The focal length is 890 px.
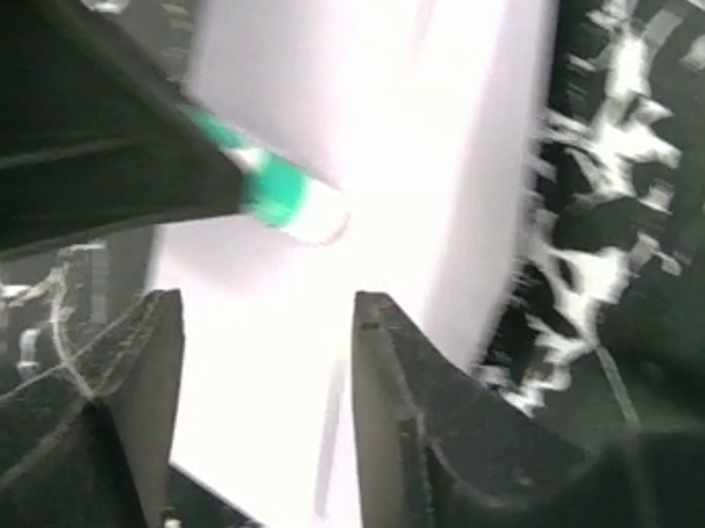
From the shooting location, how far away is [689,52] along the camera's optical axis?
0.21m

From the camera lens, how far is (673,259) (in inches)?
8.35

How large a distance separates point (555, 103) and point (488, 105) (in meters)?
0.02

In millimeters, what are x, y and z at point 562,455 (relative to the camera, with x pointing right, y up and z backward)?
(18, -17, -81)

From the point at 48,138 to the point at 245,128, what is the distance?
100mm

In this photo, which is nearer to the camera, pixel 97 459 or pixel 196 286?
pixel 97 459

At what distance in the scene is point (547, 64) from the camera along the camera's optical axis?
22.9cm

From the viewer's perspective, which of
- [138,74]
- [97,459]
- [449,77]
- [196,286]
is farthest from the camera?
[196,286]

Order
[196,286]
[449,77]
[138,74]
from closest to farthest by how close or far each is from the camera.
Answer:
1. [138,74]
2. [449,77]
3. [196,286]

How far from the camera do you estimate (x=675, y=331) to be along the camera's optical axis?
21.2 centimetres

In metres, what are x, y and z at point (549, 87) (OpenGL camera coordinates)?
(0.050, 0.046, -0.229)

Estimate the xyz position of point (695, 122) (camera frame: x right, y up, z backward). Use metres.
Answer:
(0.079, 0.033, -0.208)

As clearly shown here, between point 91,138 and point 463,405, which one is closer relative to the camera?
point 463,405

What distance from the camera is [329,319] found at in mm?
270

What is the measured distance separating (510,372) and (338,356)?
5.6 centimetres

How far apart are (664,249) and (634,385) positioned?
33 millimetres

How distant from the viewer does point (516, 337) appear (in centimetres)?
23.6

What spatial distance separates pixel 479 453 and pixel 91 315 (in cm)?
28.7

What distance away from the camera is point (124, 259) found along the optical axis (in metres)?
0.33

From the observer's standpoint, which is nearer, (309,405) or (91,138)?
(91,138)

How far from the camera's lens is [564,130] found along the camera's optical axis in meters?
0.23

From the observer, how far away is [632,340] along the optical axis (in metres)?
0.22

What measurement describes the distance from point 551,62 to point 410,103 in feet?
0.14
